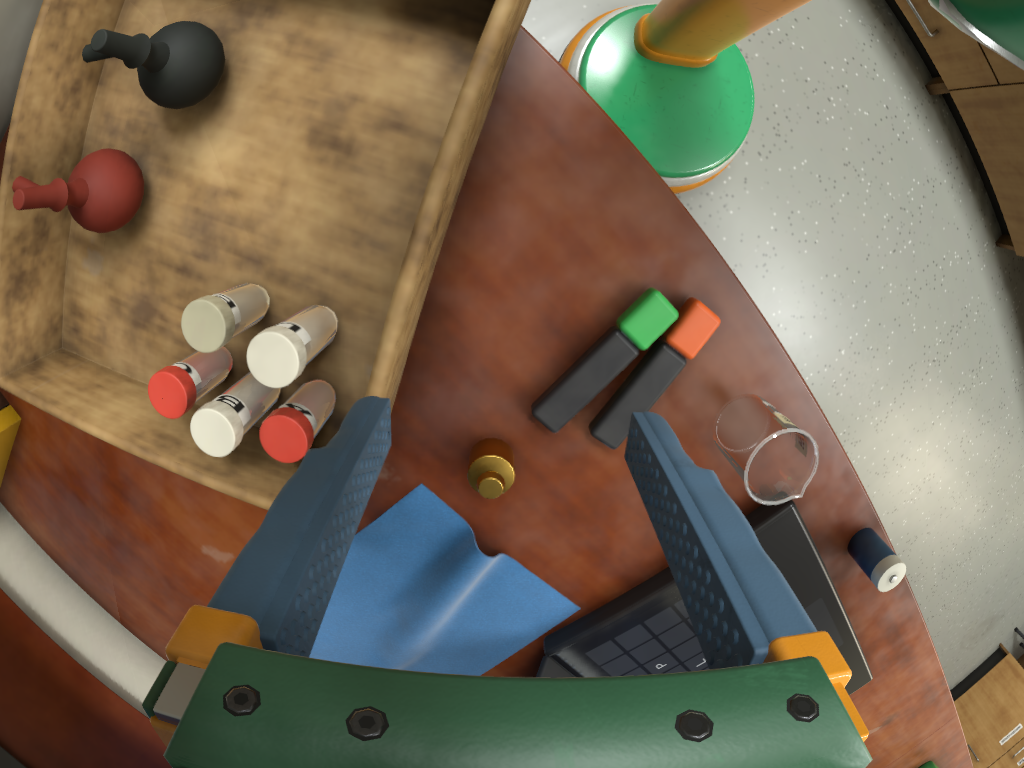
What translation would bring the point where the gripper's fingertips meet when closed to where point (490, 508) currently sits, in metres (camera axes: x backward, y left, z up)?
(-0.219, 0.015, -0.078)

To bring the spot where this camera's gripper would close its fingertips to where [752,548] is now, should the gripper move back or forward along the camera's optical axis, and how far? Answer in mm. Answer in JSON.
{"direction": "back", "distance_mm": 69}

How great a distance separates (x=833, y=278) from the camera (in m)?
1.173

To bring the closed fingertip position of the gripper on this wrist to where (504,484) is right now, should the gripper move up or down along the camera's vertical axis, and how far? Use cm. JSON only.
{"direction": "down", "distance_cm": 5.0}

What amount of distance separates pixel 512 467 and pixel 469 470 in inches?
1.12

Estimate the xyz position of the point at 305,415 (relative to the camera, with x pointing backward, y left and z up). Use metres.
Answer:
(-0.288, 0.118, -0.018)

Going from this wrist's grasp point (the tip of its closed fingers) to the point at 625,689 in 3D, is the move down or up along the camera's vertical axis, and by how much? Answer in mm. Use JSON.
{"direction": "down", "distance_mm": 22}

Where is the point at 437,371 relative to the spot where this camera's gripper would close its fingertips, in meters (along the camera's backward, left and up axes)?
(-0.182, 0.049, 0.023)

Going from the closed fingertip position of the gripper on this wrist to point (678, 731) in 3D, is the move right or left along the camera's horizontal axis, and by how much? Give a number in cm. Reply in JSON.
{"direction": "right", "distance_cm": 1.9}

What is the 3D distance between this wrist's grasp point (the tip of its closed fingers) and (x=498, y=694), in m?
0.115

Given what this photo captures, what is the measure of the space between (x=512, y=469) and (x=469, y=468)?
0.093 feet

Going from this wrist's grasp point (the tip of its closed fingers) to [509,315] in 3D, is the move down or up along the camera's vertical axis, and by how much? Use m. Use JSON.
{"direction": "up", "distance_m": 0.058}

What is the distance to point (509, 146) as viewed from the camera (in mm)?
300

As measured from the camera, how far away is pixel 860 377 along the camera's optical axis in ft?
4.162

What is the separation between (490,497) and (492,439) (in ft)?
0.149

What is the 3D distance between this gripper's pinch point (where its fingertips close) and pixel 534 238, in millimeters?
186

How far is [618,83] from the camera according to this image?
33.39 inches

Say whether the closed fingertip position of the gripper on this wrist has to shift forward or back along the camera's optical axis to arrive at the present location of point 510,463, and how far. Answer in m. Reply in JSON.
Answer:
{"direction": "forward", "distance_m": 0.178}

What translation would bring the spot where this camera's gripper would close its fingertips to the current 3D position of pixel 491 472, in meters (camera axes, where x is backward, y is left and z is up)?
(-0.166, 0.012, -0.042)

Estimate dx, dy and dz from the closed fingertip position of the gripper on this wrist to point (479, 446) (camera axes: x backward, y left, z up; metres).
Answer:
(-0.190, 0.022, -0.028)
